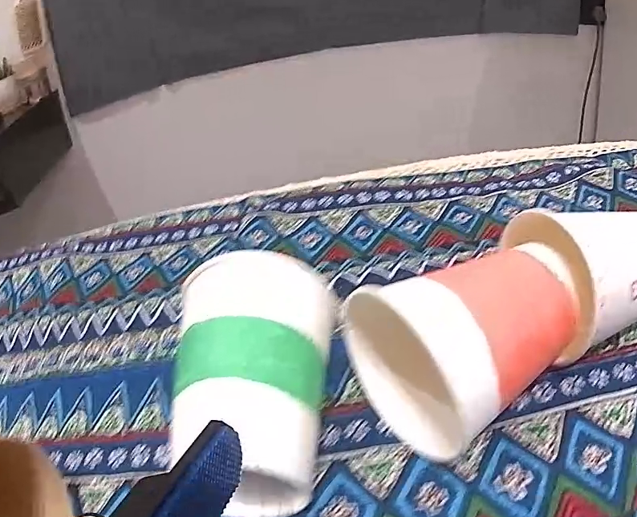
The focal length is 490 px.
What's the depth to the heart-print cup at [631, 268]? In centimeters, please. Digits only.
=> 18.5
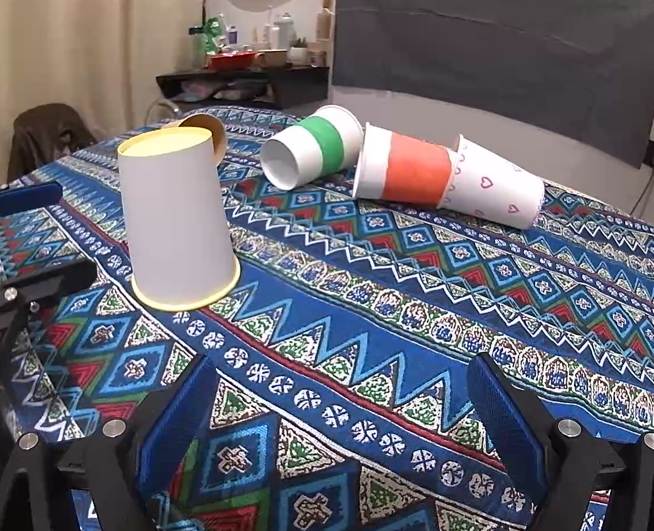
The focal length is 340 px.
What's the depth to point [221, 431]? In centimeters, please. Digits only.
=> 12.8
